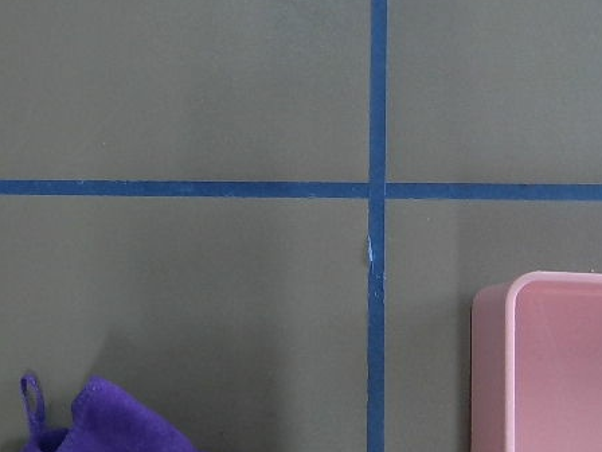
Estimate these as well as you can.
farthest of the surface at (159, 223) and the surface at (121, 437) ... surface at (159, 223)
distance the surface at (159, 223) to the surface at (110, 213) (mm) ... 33
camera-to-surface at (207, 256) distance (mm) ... 394
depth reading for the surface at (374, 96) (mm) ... 398
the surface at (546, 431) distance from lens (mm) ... 379
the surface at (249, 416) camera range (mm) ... 388
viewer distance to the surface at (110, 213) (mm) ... 398
